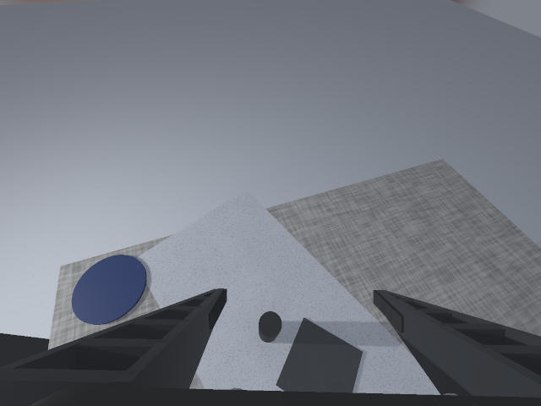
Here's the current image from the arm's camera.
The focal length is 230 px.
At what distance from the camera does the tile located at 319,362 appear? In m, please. 0.30 metres.
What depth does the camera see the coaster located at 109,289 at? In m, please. 0.34 metres.
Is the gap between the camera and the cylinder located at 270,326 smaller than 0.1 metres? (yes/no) No.
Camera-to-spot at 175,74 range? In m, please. 2.07 metres.
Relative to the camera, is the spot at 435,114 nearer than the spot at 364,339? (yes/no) No.
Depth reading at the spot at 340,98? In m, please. 1.95 metres.
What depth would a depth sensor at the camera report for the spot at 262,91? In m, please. 1.96 metres.
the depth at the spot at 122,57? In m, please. 2.21 metres.
